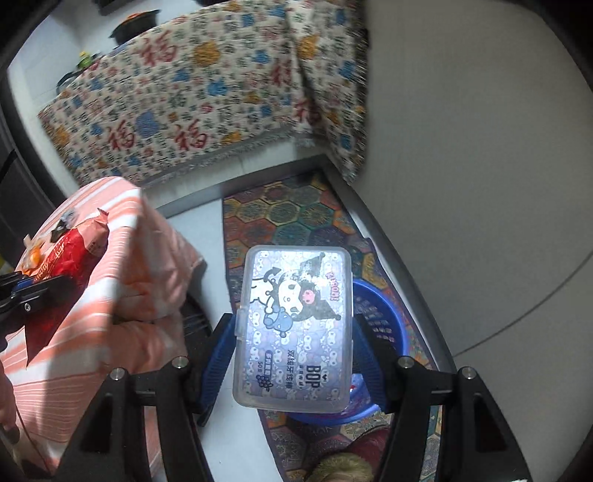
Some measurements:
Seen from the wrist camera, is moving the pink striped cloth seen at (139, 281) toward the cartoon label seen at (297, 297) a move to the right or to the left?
Right
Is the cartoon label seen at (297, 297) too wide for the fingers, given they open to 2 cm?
Yep
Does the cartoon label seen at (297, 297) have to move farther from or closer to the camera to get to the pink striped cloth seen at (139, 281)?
Farther
